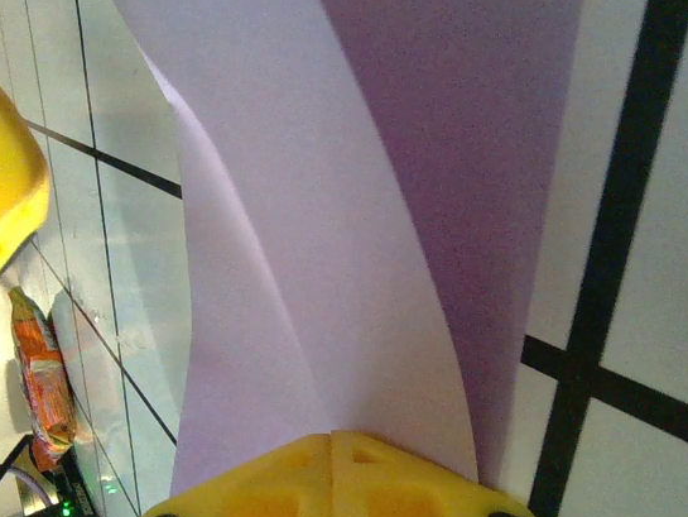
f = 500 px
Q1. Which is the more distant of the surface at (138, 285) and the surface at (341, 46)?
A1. surface at (138, 285)

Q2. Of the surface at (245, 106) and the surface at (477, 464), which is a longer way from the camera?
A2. surface at (245, 106)

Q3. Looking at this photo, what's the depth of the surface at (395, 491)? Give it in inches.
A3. 2.7

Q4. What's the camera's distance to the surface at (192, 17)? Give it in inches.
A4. 4.2

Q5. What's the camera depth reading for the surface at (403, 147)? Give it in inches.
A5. 2.6

